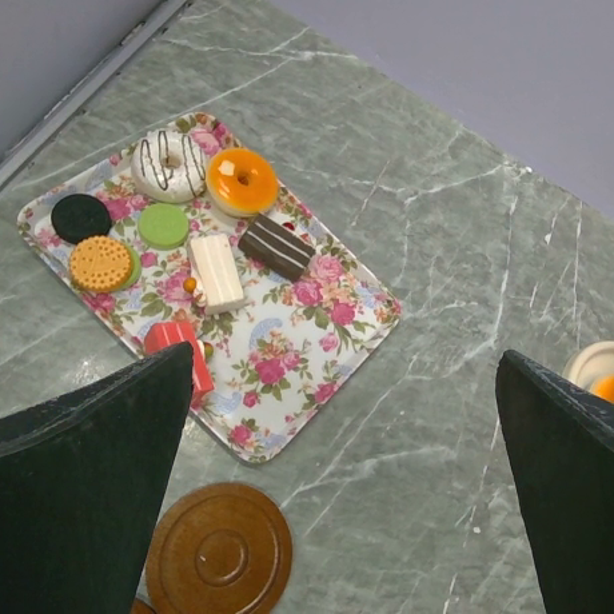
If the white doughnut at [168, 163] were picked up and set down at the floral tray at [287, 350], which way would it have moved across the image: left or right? Right.
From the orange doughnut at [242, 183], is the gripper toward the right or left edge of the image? Right.
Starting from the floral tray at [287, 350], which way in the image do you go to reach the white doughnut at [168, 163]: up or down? Up.
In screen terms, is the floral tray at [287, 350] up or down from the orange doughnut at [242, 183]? Down.
